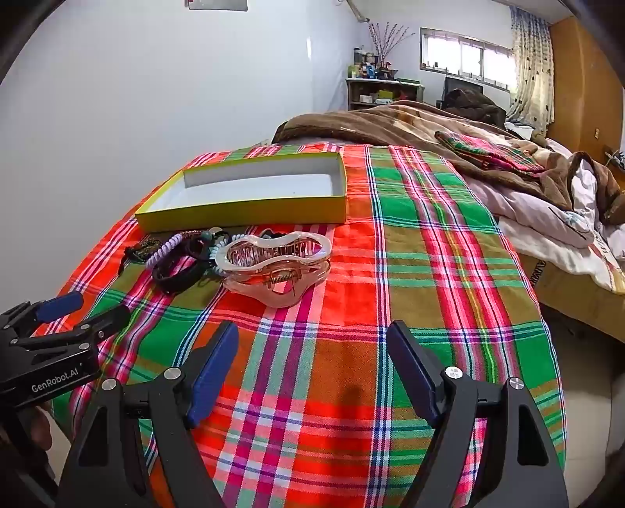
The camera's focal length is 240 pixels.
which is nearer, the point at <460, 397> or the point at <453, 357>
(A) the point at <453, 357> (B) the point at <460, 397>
B

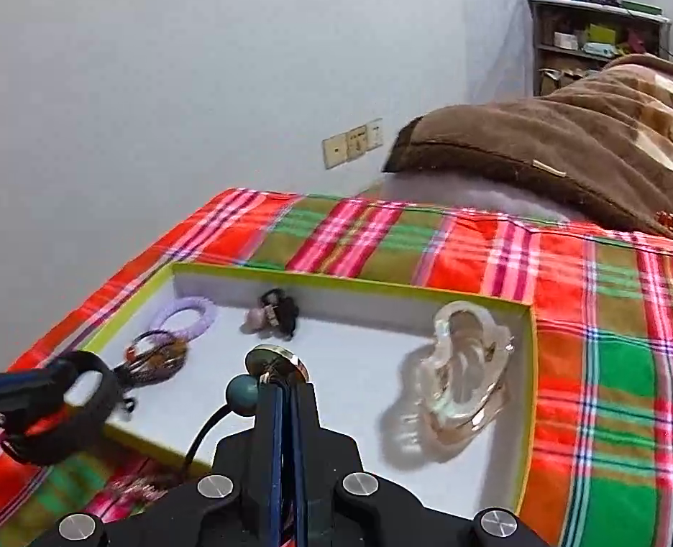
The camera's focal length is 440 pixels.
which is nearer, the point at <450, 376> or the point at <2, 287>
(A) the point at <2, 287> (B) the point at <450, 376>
B

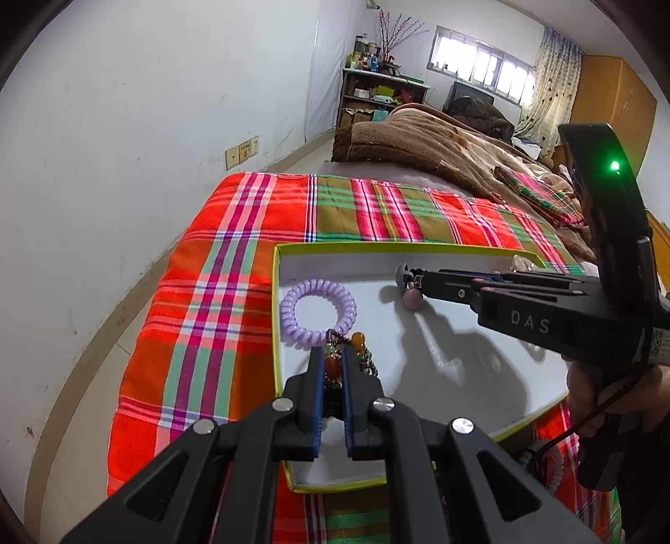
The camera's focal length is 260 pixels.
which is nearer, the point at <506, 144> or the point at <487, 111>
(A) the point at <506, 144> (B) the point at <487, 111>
A

